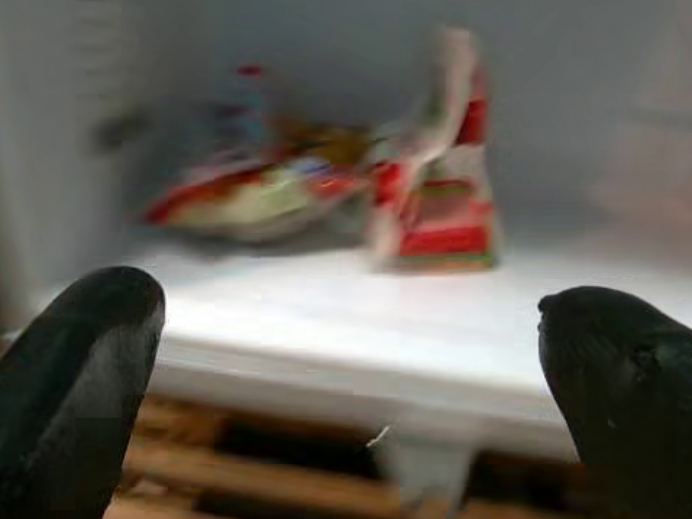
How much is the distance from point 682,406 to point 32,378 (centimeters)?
7 cm
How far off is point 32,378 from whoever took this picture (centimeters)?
6 cm
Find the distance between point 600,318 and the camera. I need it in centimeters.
9 cm
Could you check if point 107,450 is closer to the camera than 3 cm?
no
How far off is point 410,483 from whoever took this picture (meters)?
0.24 m
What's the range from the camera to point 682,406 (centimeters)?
7 cm
